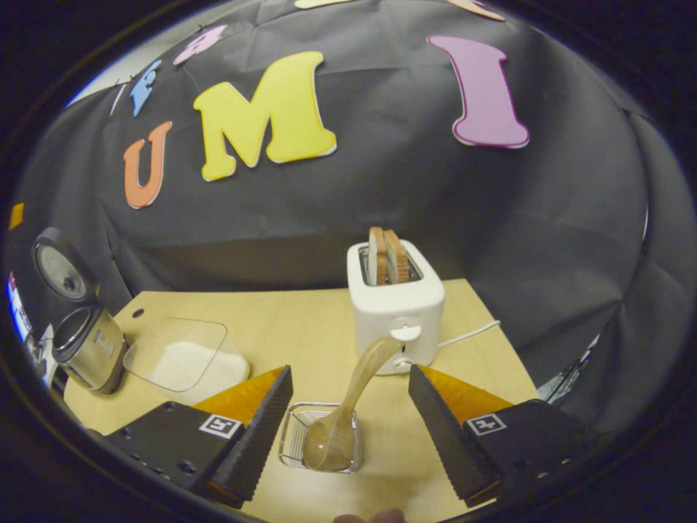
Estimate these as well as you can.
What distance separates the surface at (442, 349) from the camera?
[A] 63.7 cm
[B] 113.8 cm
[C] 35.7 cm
[C] 35.7 cm

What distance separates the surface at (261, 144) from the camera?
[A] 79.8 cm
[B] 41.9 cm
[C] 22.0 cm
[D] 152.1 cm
[B] 41.9 cm

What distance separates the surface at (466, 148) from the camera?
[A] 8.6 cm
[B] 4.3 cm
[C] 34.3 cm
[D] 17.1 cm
[C] 34.3 cm

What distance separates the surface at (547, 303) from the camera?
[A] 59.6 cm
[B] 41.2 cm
[B] 41.2 cm

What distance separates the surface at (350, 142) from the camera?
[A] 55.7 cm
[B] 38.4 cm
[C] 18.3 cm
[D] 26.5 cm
[B] 38.4 cm

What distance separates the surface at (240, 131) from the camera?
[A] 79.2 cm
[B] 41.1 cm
[B] 41.1 cm

